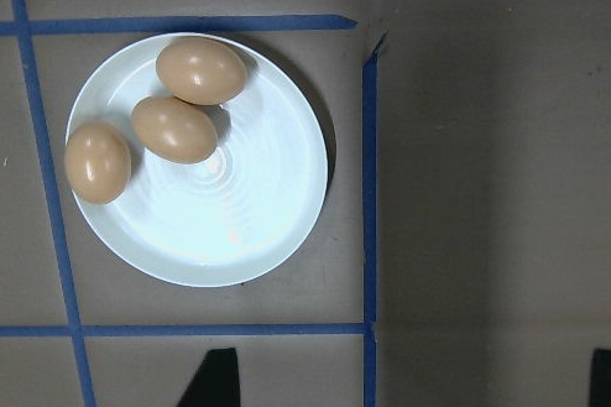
Edge to edge, the brown egg @ (200,71) spans 57 millimetres.
In this image, the depth of the brown egg @ (200,71) is roughly 365 millimetres.
Measured from the camera, the white plate is 430 millimetres away.
